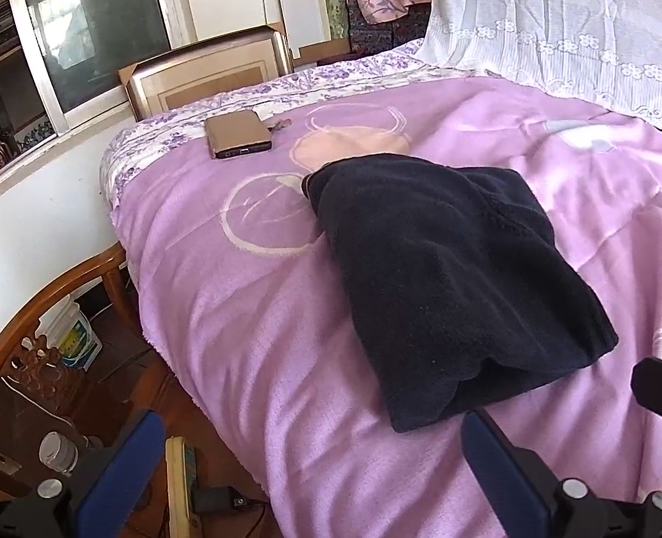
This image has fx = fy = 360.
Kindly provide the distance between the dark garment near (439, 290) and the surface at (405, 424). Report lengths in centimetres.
~6.9 centimetres
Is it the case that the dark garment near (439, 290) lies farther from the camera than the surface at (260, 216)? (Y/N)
N
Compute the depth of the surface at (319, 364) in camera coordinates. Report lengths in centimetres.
~21.5 centimetres
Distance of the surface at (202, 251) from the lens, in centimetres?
~30.9 centimetres
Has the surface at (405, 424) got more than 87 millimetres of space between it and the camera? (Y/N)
Y
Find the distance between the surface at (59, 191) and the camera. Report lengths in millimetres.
~998 millimetres
